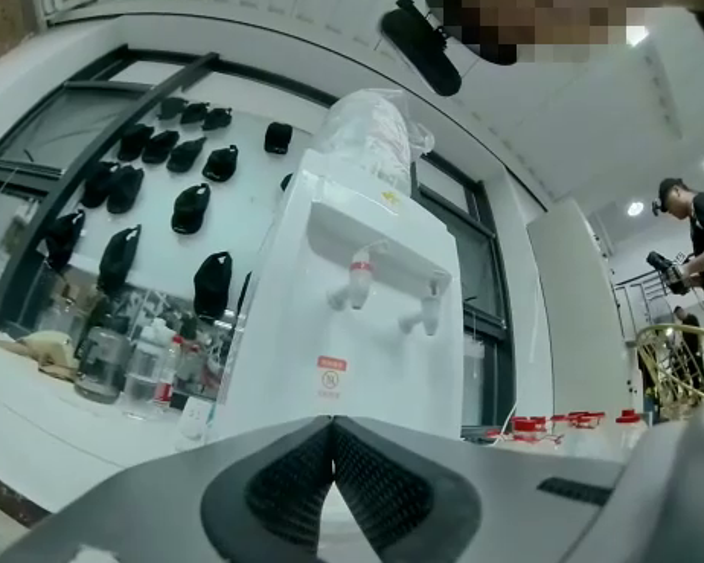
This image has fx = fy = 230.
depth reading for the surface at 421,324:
323 mm
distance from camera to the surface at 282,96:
1427 mm
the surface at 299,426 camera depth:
89 mm
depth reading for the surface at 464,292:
1379 mm
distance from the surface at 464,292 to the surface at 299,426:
1477 mm
